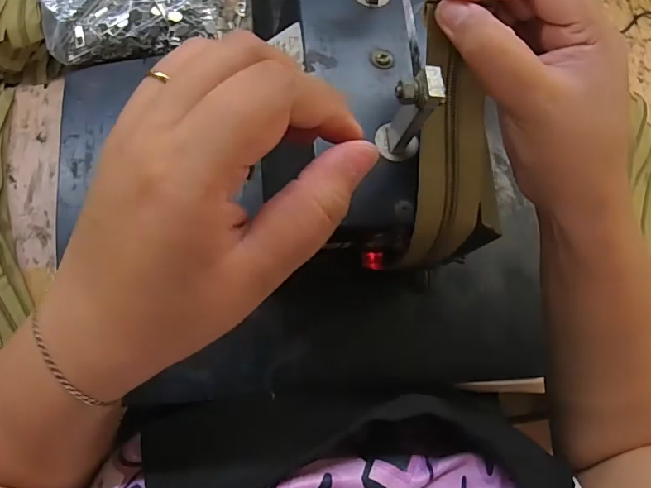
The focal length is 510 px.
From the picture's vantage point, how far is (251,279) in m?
0.167

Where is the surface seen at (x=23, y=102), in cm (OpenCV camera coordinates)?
(-28.0, -14.8, 41.3)

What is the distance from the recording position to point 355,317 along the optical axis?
382mm

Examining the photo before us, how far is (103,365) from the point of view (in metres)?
0.169

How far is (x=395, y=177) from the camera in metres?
0.250

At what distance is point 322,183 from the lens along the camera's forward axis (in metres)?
0.168

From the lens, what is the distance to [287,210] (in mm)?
167

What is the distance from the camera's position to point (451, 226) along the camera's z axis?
24.4 cm

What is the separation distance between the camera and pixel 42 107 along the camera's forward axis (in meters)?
0.412

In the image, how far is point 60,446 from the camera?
19.8cm
